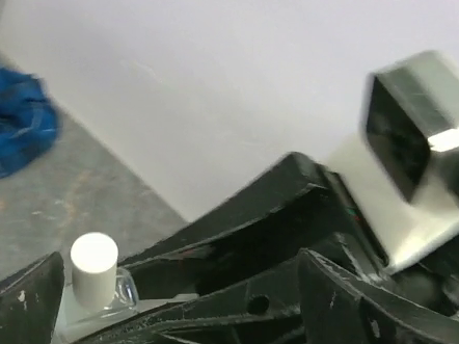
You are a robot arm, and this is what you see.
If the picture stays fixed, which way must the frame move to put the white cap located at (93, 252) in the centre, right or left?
left
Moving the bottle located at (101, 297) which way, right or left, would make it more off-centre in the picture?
left
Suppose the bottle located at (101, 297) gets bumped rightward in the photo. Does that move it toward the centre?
yes
